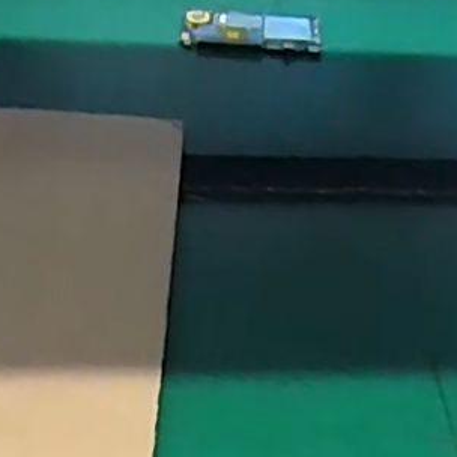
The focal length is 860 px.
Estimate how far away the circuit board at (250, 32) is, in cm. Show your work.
Edge pixels: (182, 27), (320, 35)
True size ≈ 12.5 cm
Apparent size = √((320 - 182)² + (35 - 27)²) = 138 px
Depth = focal length · true size / apparent size = 860 · 12.5 / 138 = 77.9 cm
